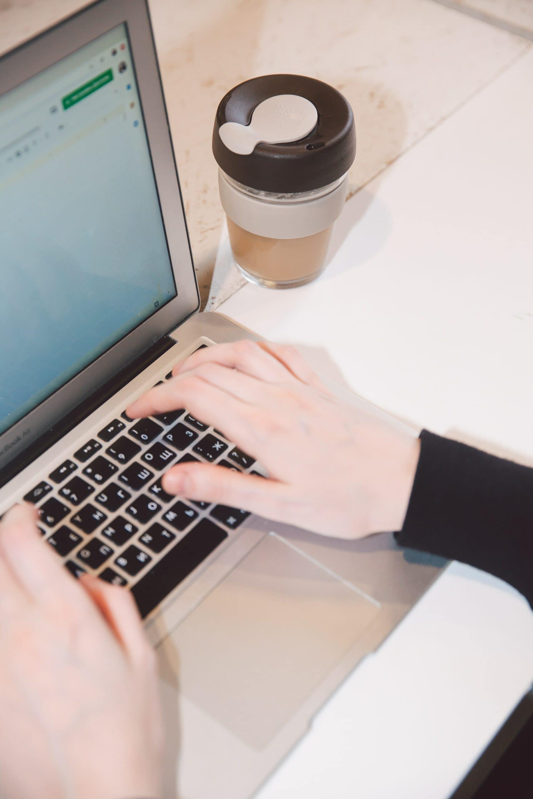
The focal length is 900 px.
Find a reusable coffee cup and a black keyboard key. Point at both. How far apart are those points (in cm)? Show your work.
Reusable coffee cup: at (283, 174), depth ~ 51.9 cm
Black keyboard key: at (176, 565), depth ~ 47.2 cm
Gap across the image ~ 22.4 cm
Depth gap = 51.9 - 47.2 = 4.7 cm
Straight-line distance = sqrt(gap across the image**2 + depth gap**2) = sqrt(22.4**2 + 4.7**2) = 22.9 cm
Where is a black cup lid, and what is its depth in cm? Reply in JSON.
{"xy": [291, 155], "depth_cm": 51.3}
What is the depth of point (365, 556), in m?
0.486
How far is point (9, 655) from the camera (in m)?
0.421
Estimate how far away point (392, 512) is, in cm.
47.9
